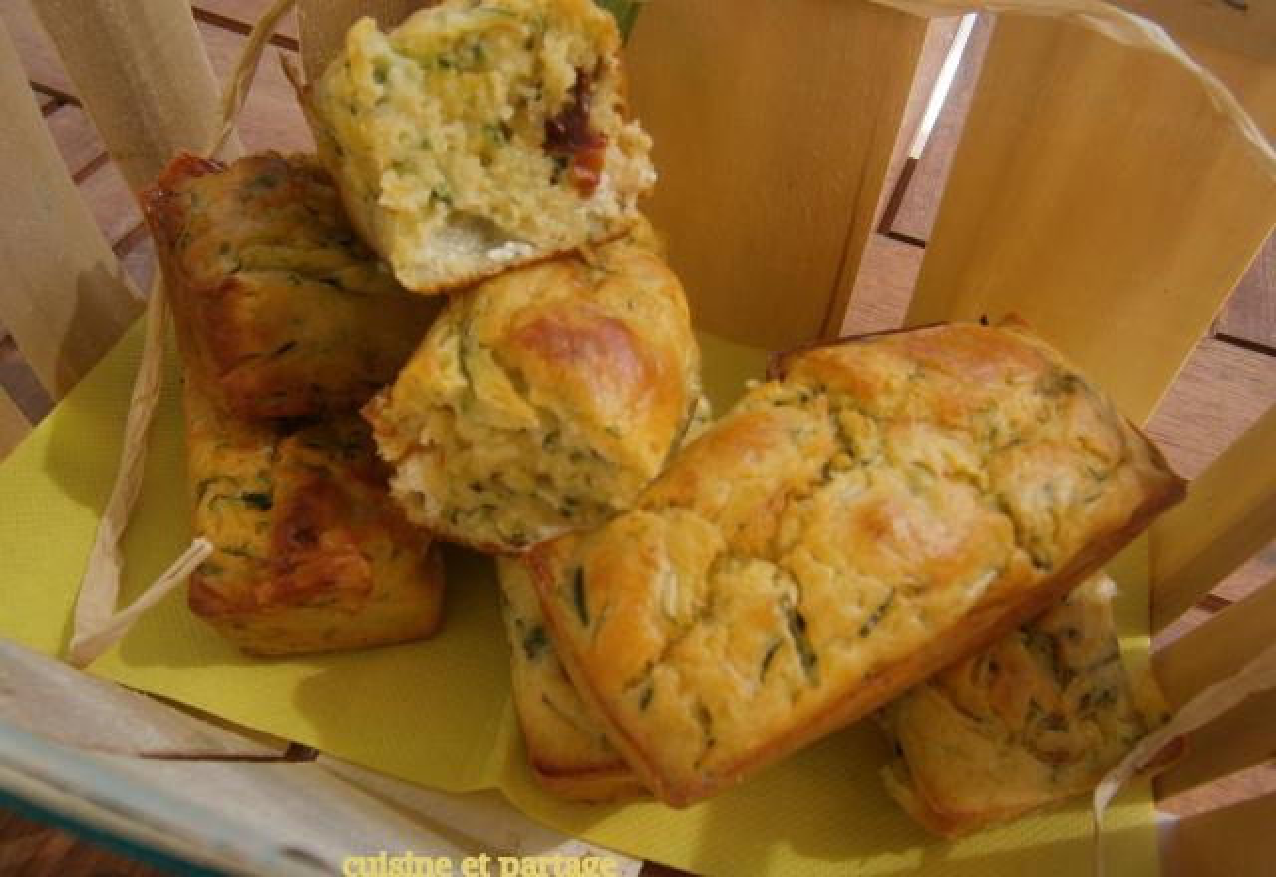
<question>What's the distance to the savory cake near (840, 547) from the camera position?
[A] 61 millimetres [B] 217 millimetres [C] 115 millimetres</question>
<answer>[B]</answer>
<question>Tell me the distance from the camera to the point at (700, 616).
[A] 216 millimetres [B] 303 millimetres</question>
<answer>[A]</answer>
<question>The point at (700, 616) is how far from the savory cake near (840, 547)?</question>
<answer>22 millimetres.</answer>
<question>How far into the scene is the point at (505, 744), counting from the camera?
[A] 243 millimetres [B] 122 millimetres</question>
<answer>[A]</answer>
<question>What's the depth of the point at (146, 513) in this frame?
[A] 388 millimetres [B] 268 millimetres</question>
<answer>[B]</answer>
